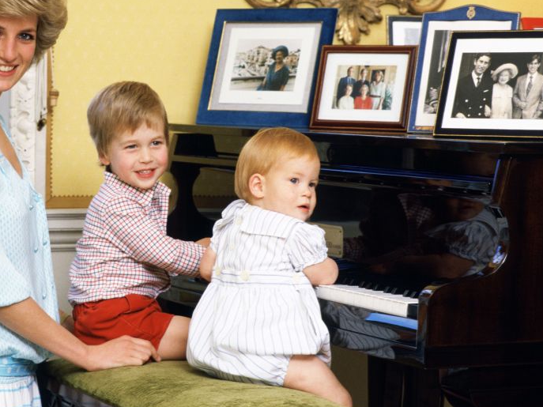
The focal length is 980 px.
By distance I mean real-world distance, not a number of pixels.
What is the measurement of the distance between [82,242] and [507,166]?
1049mm

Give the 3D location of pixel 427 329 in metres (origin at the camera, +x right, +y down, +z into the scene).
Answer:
(0.34, 0.28, 2.17)

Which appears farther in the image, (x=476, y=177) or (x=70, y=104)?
(x=70, y=104)

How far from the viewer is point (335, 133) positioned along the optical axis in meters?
2.63

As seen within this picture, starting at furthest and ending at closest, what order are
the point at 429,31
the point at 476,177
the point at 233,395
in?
the point at 429,31
the point at 476,177
the point at 233,395

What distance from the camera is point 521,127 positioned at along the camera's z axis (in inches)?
97.6

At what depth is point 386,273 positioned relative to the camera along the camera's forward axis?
8.40 feet

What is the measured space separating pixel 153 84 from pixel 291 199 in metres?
1.39

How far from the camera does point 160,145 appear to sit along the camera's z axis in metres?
2.44

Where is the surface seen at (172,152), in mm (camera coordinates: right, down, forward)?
(-317, -162, 3122)

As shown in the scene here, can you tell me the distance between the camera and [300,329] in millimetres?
2181

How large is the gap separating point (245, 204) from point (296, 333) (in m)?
0.35

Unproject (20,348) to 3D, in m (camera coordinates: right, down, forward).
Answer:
(-0.54, 0.31, 2.09)

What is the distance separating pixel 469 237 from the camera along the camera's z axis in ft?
7.84

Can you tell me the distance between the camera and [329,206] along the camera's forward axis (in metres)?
2.71

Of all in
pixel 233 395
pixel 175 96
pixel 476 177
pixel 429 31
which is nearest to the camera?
pixel 233 395

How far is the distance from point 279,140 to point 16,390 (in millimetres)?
811

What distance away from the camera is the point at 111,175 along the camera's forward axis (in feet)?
8.03

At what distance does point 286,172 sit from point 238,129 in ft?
2.11

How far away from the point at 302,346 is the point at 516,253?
547 millimetres

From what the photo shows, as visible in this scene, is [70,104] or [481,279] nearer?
[481,279]

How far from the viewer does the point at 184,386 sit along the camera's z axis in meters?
2.10

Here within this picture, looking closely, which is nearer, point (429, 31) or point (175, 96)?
point (429, 31)
